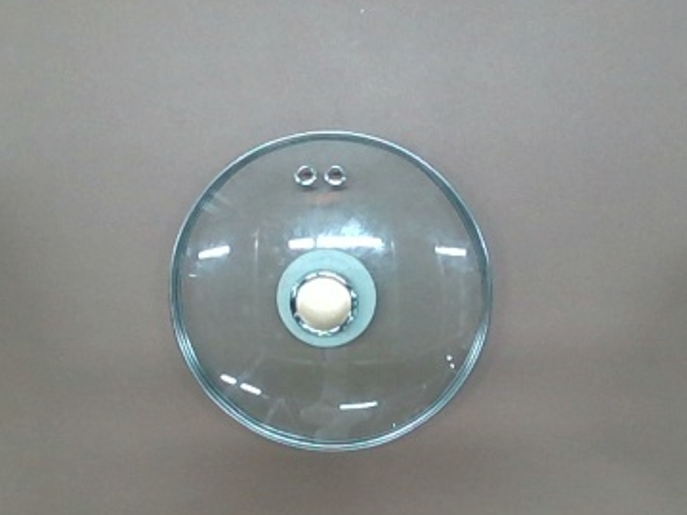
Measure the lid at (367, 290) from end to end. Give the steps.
Actual size ≈ 23.7 cm
Endpoints: (172, 290), (491, 290)
Apparent size = 491 − 172 = 319 px
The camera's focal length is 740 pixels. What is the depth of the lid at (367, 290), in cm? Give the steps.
Depth = focal length × actual size ÷ apparent size = 740 × 23.7 ÷ 319 = 55.0 cm
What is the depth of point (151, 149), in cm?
54.5
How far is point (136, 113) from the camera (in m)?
0.541
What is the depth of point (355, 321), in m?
0.523
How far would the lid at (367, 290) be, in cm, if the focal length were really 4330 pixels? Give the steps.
Depth = focal length × actual size ÷ apparent size = 4330 × 23.7 ÷ 319 = 321.7 cm
